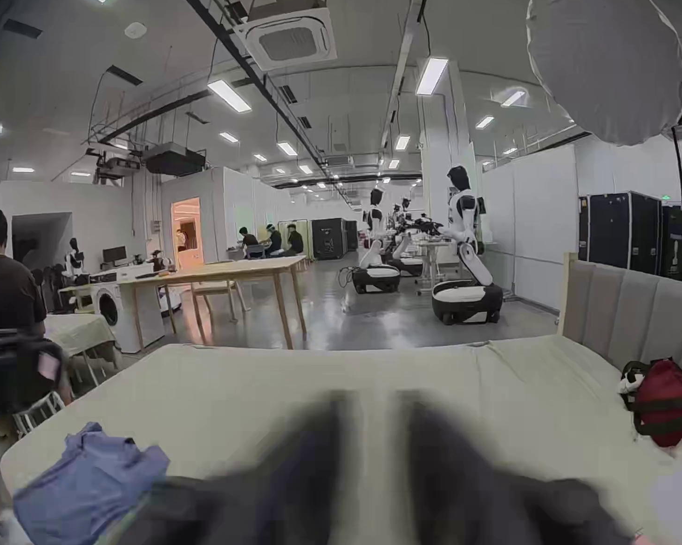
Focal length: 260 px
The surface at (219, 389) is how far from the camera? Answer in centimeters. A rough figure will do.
approximately 81cm
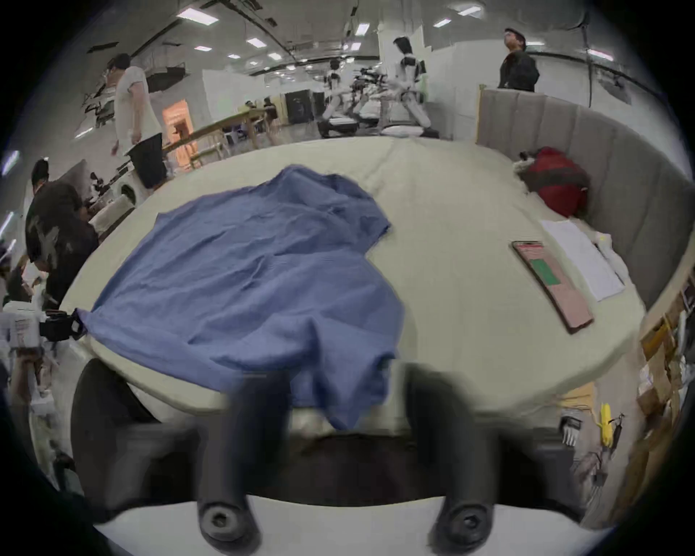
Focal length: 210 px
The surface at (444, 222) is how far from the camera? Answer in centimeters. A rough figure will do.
approximately 30cm
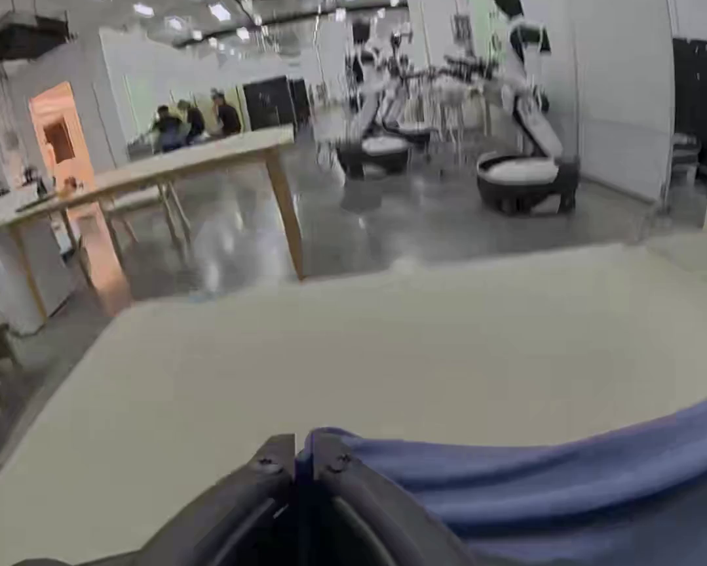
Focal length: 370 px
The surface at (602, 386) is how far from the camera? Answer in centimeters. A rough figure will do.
approximately 54cm
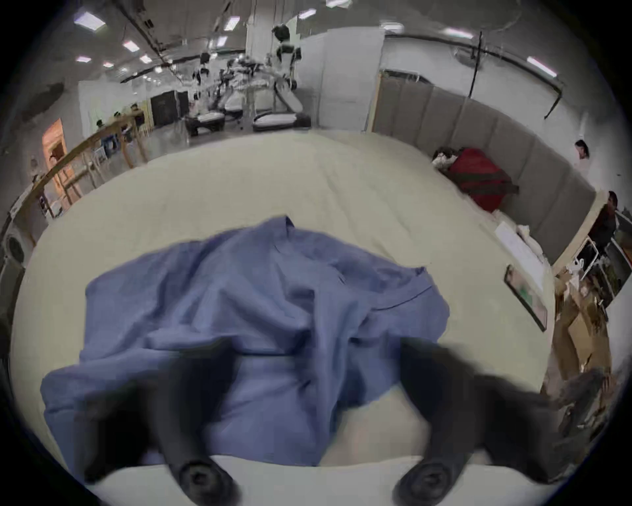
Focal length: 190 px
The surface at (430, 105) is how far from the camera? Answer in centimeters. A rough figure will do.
approximately 55cm
